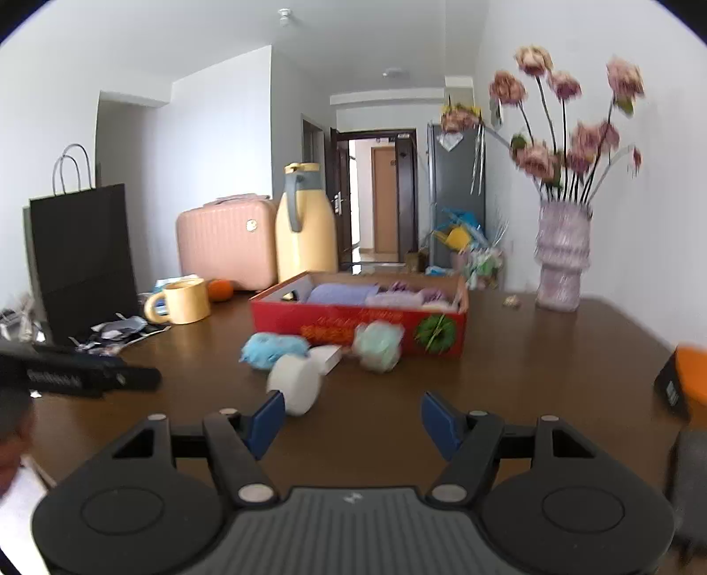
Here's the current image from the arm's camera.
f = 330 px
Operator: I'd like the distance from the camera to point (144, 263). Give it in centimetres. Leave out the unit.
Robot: 339.6
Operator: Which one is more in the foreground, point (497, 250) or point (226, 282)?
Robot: point (226, 282)
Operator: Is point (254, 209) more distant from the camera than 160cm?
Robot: no
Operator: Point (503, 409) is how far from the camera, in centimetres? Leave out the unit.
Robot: 31.7
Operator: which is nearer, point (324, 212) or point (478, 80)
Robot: point (324, 212)
